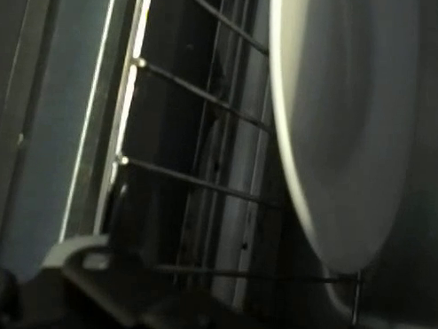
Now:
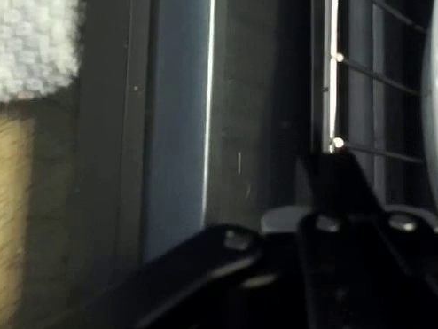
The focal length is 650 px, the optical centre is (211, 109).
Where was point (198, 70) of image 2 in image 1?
out of view
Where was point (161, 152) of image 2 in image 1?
[65, 10]
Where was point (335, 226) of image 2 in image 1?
on the gripper
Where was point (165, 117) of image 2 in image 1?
out of view
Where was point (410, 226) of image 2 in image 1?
on the gripper
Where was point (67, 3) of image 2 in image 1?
out of view
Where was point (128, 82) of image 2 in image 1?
out of view
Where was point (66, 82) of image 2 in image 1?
out of view
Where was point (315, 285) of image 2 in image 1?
on the gripper
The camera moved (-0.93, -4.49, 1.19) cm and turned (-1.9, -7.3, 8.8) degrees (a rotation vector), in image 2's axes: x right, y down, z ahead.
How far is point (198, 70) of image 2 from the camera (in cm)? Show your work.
Match in image 1: out of view, so can't triangulate
Depth ≈ 19.3 cm
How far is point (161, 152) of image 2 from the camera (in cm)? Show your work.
Match in image 1: (65, 10)
Lens distortion: small
Without the rotation = (65, 10) rotated by (1.9, 7.3, -8.8) degrees = (134, 7)
Disparity in y = 7 - 152 = -145 px
Pixels from centre = 7 - 109 = -102 px
Depth = (focal length * move down - pixels from centre * move ahead) / disparity = (650 * (-4.49) - (-102) * 1.19) / (-145) = (-2918.5 - (-121.38)) / (-145) = -2797.12 / (-145) = 19.3 cm
